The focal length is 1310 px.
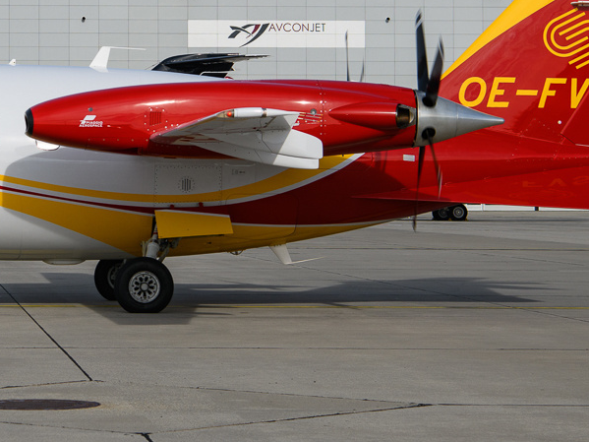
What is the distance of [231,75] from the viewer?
6476 cm

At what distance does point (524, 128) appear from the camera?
19838 millimetres

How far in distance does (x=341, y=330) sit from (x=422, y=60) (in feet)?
13.8

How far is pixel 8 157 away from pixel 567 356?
7924mm

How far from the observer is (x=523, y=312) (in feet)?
62.6

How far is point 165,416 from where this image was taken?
10139mm

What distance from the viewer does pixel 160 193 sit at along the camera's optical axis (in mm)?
18275

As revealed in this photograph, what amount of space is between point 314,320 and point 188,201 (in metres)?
2.52

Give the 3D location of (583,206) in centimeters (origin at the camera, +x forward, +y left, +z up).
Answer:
(2003, -420, 24)

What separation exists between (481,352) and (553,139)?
6.25 metres

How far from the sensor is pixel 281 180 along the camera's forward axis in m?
18.8

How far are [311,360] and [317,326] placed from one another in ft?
10.5

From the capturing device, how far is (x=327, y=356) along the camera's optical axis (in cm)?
1384

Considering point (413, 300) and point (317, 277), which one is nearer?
point (413, 300)

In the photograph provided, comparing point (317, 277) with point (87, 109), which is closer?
point (87, 109)

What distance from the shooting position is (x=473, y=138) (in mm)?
19604

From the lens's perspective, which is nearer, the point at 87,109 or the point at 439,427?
the point at 439,427

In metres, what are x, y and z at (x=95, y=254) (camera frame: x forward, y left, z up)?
(18.54, 2.81, -0.48)

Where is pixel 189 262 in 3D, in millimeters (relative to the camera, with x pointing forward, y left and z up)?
(30144, 2409, -947)

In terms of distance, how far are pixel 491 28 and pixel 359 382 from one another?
932 cm

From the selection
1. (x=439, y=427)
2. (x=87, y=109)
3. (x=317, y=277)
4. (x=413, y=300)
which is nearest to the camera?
(x=439, y=427)

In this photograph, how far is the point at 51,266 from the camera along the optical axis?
28.1 metres

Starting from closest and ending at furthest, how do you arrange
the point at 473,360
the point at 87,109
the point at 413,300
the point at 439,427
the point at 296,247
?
the point at 439,427 < the point at 473,360 < the point at 87,109 < the point at 413,300 < the point at 296,247
